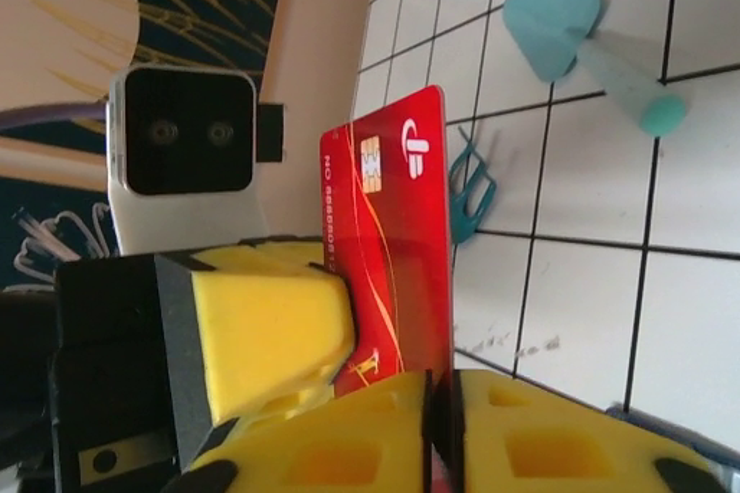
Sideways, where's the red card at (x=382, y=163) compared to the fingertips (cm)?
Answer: Left 1.1 cm.
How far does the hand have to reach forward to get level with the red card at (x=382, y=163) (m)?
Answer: 0.031 m.
